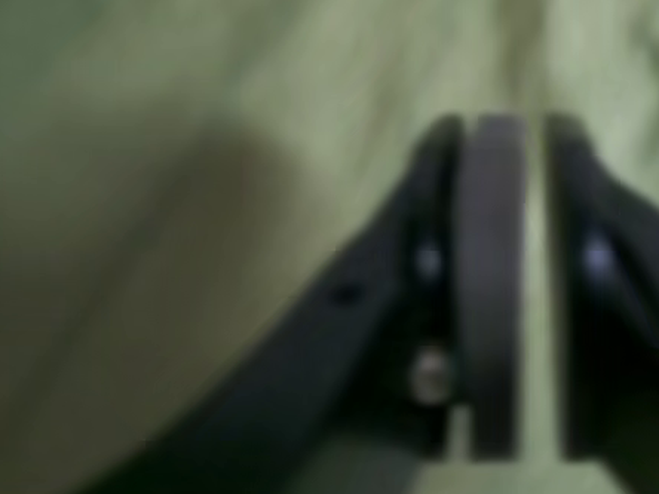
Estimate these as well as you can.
- From the camera, how far is point <73, 341>? Roughly is fine. Don't use digits.
- two hundred three millimetres
- What is the distance between the camera and point <379, 5>? Roughly is fine. Don't use digits.
- two hundred six millimetres
- please estimate depth for point <120, 196>
Roughly is fine. Don't use digits.
- two hundred seven millimetres
- I'd like to know how much farther point <312, 251> is than point <624, 306> from where the camera is. Roughly is fine. Don't use digits.
- one hundred twenty-two millimetres
- Can you tell how far point <254, 196> is from the camera? Roughly is fine. Don't use digits.
- two hundred three millimetres
